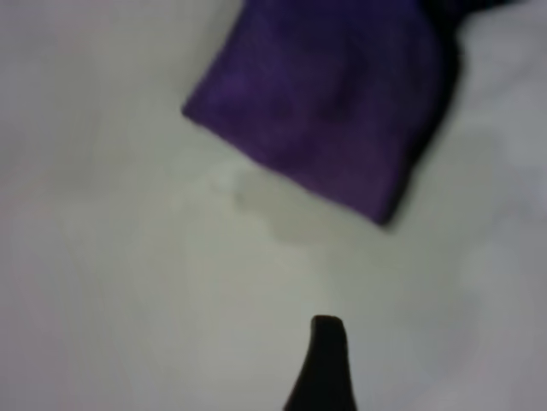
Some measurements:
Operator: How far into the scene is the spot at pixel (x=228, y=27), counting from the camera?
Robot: approx. 251 millimeters
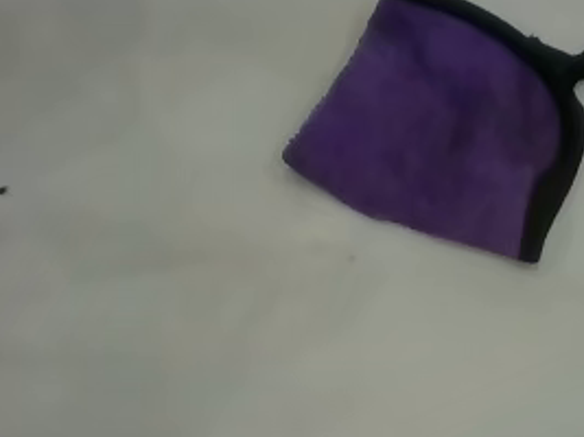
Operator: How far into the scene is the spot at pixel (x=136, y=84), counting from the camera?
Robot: approx. 616 millimeters
